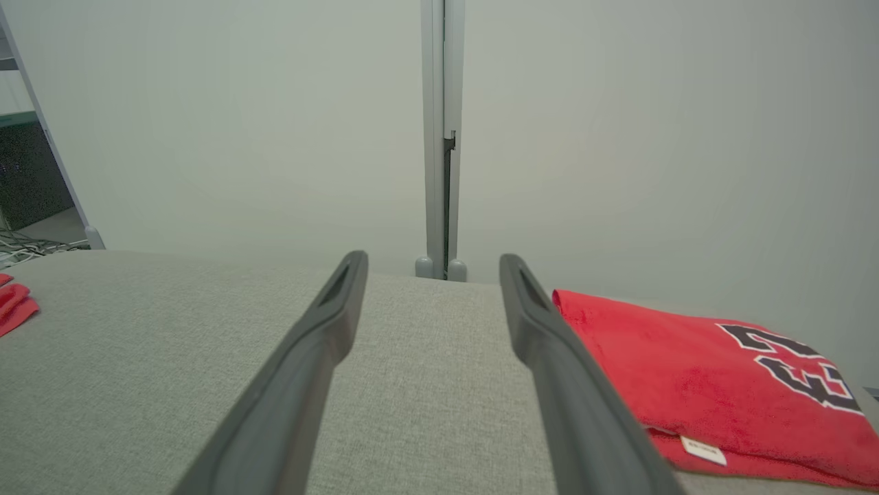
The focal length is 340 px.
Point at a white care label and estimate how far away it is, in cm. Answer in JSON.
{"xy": [700, 449], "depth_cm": 20.1}
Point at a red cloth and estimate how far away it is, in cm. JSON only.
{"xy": [718, 382], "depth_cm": 22.4}
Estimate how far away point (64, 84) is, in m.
0.716
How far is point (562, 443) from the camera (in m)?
0.064
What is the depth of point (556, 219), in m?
0.621
